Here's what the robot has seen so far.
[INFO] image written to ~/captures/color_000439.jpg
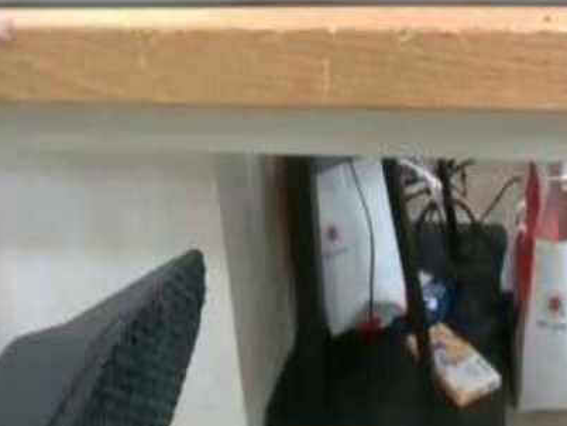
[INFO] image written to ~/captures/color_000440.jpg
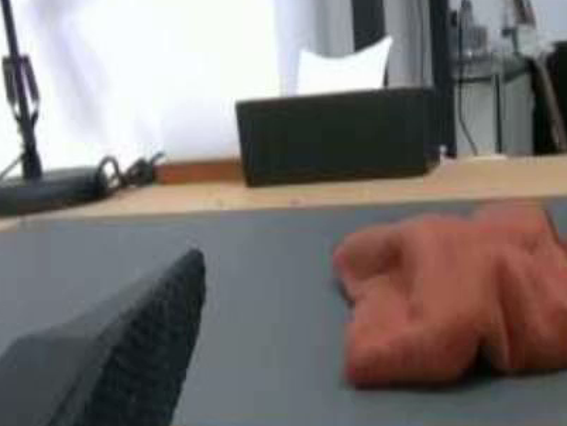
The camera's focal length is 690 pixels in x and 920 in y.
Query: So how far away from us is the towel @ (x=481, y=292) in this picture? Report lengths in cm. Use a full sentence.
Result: Along the camera's viewing axis, the towel @ (x=481, y=292) is 27.4 cm out.
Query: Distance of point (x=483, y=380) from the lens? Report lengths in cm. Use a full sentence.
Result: The estimated depth of point (x=483, y=380) from the camera is 27.7 cm.
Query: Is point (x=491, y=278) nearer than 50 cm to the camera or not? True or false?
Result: true
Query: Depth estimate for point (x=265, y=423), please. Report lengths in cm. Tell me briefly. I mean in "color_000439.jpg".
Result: Point (x=265, y=423) has a depth from the camera of 122.4 cm.
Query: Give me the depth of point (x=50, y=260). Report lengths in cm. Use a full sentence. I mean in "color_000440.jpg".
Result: From where the picture was taken, point (x=50, y=260) is about 60.7 cm away.
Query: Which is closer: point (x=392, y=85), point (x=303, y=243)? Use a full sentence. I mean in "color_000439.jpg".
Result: Measured from the camera, the closer of point (x=392, y=85) and point (x=303, y=243) is point (x=392, y=85).
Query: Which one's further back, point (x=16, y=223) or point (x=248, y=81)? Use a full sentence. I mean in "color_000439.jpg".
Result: Looking at point (x=16, y=223) and point (x=248, y=81), the one further back is point (x=16, y=223).
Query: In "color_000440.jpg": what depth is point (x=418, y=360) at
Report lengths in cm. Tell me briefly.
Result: In camera coordinates, point (x=418, y=360) has a depth of 27.6 cm.
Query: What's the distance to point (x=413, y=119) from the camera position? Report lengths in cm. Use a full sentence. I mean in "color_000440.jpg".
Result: As far as I can tell, point (x=413, y=119) is 77.0 cm from the camera.
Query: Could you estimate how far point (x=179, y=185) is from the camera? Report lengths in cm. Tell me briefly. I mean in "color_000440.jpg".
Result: The distance from the camera to point (x=179, y=185) is 97.9 cm.
